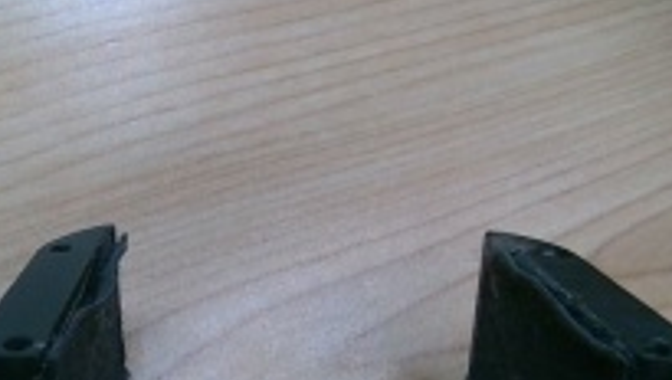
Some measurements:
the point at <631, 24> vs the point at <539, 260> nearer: The point at <539, 260>
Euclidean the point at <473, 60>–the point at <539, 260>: 8.0 cm
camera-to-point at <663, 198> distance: 15.0 cm
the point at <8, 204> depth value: 11.8 cm
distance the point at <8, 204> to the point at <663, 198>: 12.4 cm
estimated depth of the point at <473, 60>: 16.2 cm
